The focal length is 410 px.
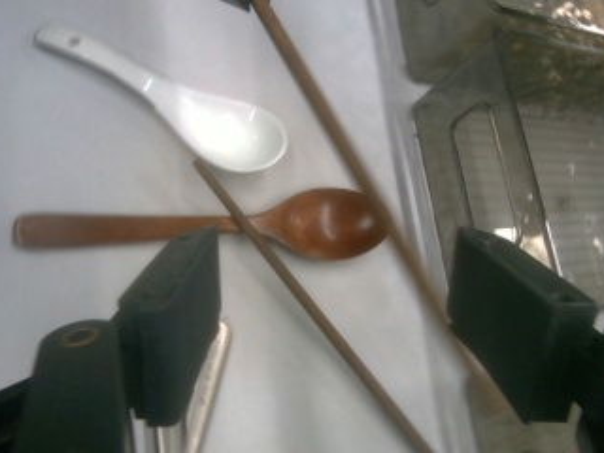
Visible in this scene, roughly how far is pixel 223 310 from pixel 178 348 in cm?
13.4

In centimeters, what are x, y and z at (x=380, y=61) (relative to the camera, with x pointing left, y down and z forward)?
(-5.4, -11.5, 28.5)

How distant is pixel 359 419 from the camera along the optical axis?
215mm

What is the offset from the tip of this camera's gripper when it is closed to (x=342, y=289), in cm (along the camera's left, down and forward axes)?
(-1.5, 2.9, 11.8)

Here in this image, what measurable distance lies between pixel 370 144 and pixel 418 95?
61 mm

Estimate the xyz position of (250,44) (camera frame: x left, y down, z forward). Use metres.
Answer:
(0.032, -0.111, 0.249)

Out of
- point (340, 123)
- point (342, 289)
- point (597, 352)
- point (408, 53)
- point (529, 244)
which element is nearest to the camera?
point (597, 352)

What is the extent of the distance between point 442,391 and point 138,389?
21.2cm

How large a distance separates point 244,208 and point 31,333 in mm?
111

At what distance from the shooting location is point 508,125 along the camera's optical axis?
209 millimetres

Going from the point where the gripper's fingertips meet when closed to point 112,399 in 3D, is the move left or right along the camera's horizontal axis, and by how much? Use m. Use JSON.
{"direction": "left", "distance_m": 0.032}

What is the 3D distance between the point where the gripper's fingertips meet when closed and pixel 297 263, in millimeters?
113

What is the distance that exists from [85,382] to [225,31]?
0.235m

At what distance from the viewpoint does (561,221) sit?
0.311 m

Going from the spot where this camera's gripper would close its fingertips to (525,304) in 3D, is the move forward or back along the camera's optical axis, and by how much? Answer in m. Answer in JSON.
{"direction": "back", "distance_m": 0.039}

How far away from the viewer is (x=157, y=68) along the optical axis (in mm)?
222

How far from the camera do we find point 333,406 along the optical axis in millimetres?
211

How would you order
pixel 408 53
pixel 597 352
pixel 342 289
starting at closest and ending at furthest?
1. pixel 597 352
2. pixel 342 289
3. pixel 408 53

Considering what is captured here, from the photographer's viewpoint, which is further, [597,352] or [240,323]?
[240,323]

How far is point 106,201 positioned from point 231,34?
125 mm

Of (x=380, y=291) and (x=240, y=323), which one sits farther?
(x=380, y=291)

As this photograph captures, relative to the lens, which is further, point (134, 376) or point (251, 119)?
point (251, 119)

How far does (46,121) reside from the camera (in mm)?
194

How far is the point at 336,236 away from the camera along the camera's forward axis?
0.712 ft

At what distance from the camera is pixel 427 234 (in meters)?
0.261

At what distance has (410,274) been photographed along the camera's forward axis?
249mm

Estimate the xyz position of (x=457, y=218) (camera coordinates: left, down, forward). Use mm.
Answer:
(-93, -5, 245)
